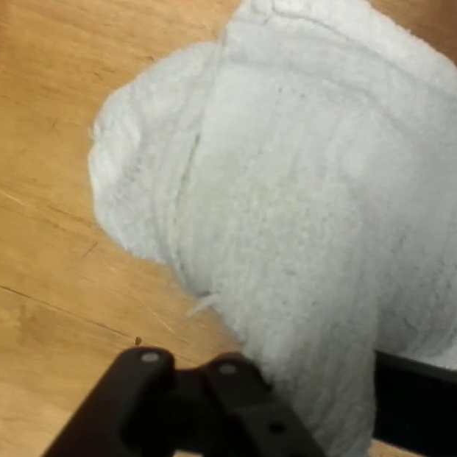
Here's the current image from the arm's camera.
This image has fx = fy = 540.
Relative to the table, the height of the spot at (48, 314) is 0.0 in.
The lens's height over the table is 14.5 in.
